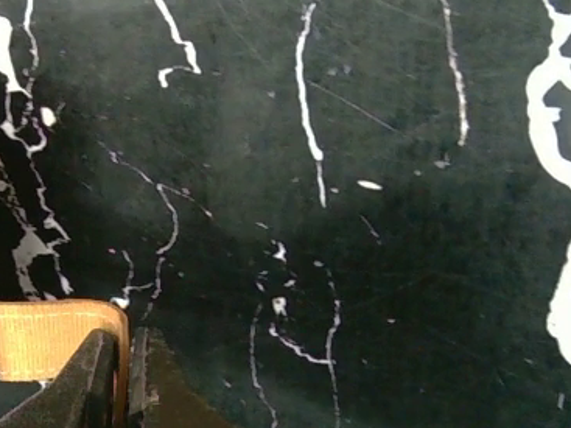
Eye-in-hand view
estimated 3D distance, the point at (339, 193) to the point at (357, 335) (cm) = 3.3
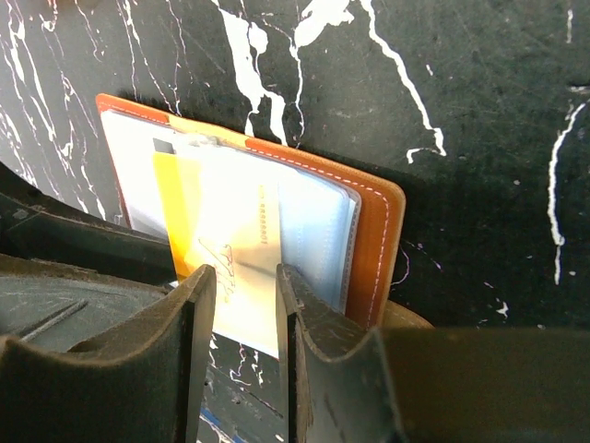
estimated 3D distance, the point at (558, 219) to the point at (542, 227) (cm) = 0.4
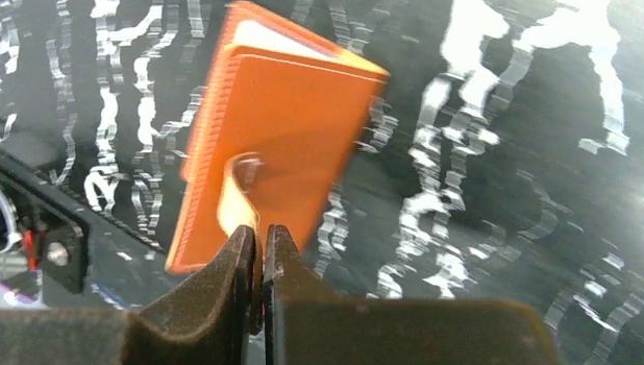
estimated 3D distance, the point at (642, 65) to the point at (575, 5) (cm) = 3.0
